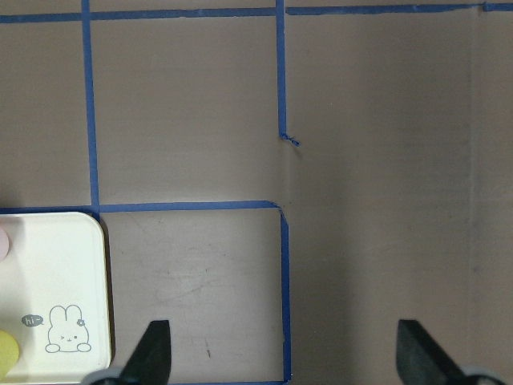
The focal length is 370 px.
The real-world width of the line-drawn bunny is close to 47 mm.
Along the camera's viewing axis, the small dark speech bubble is 481 mm out.
